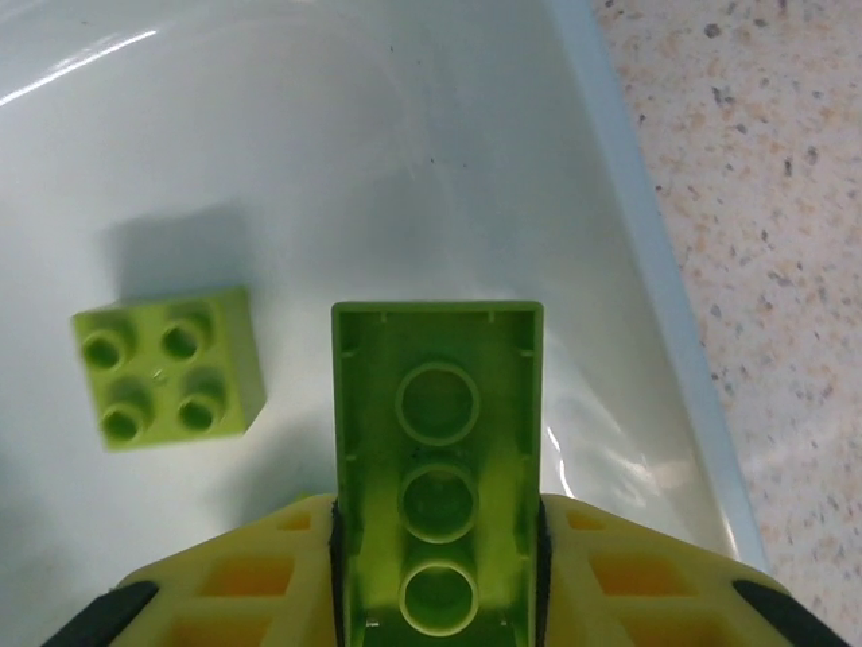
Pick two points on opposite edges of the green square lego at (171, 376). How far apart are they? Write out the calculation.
True span ≈ 3.1 cm
Edges: (160, 300), (182, 441)
Span in the image = sqrt((182 - 160)^2 + (441 - 300)^2) = 143 px
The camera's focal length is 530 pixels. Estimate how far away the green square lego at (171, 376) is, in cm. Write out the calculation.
Distance from the camera = focal length * true span / span in the image = 530 * 3.1 / 143 = 11.5 cm
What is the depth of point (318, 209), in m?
0.127
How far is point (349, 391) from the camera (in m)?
0.087
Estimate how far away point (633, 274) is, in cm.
13.7
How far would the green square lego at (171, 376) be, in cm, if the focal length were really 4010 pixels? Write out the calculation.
Distance from the camera = focal length * true span / span in the image = 4010 * 3.1 / 143 = 86.9 cm
